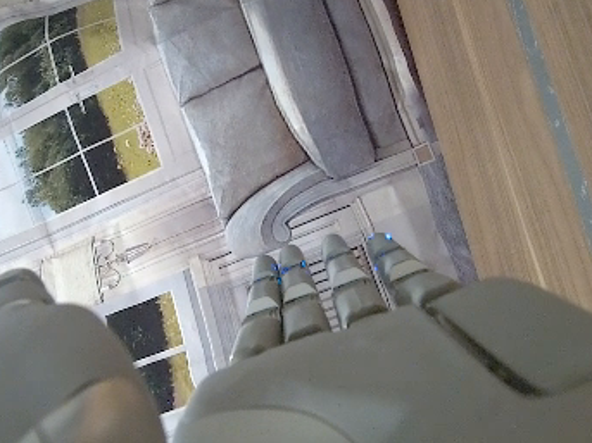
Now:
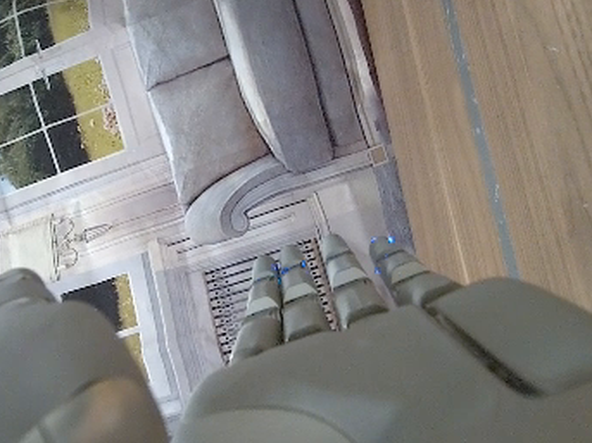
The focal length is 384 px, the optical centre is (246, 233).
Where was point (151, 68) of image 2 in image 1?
[183, 83]
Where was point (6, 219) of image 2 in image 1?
[48, 244]
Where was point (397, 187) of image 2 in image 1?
[447, 185]
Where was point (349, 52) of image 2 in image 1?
[386, 50]
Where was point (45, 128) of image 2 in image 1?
[82, 151]
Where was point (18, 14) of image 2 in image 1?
[50, 42]
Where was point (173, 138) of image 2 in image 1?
[209, 152]
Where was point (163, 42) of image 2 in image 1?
[193, 56]
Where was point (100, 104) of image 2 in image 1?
[135, 124]
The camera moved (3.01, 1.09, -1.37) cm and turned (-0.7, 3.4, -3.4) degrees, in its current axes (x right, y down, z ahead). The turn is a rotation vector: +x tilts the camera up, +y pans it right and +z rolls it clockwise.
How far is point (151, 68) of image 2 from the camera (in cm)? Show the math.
Match in image 1: (183, 83)
Lens distortion: small, but non-square pixels can throw off triangulation
Estimated depth ≈ 62.8 cm
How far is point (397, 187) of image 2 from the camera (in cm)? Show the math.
Match in image 1: (447, 185)
Lens distortion: small
Corrected for the turn = (447, 185) rotated by (0.7, -3.4, 3.4) degrees = (422, 193)
Shift in x = 422 − 397 = 25 px
Pixels from centre = 422 − 246 = 176 px
Depth = (focal length × move right − pixels from centre × move ahead) / shift = (384 × 3.01 − 176 × (-1.37)) / 25 = (1155.84 − (-241.12)) / 25 = 1396.96 / 25 = 55.9 cm
